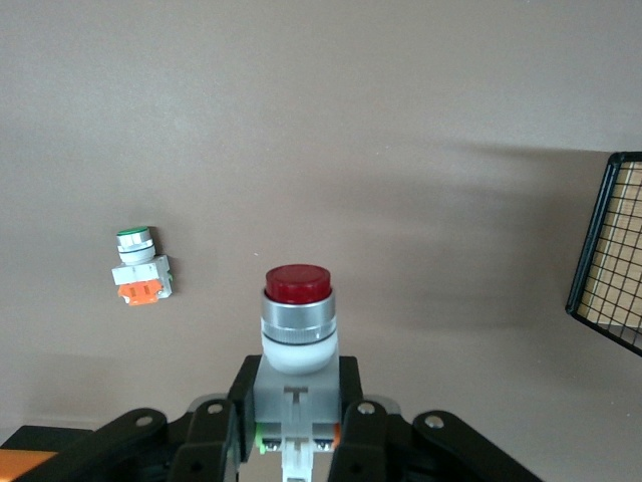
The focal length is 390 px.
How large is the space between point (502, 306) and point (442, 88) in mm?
212

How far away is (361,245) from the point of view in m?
0.356

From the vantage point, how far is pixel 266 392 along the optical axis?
0.133 metres

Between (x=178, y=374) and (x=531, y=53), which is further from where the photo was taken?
(x=178, y=374)

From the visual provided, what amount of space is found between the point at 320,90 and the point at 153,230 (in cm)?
18.8

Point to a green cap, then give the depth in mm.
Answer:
(138,267), 321 mm

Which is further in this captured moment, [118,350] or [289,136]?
[118,350]

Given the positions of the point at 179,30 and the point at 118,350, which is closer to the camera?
the point at 179,30

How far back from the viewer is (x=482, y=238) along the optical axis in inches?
14.21

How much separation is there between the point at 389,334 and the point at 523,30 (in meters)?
0.291

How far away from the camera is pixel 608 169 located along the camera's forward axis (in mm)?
349

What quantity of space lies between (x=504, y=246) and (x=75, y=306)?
401mm

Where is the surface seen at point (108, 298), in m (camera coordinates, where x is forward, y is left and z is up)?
(0.354, 0.197, -0.049)

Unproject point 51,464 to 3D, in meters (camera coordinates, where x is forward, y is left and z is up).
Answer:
(0.092, 0.065, -0.052)

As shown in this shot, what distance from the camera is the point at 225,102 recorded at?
0.321 meters

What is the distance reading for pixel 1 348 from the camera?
359 millimetres

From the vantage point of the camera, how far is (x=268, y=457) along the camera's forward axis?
1.326ft

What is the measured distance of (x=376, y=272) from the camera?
36.3 centimetres

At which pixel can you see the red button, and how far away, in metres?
[297, 312], 0.130 metres
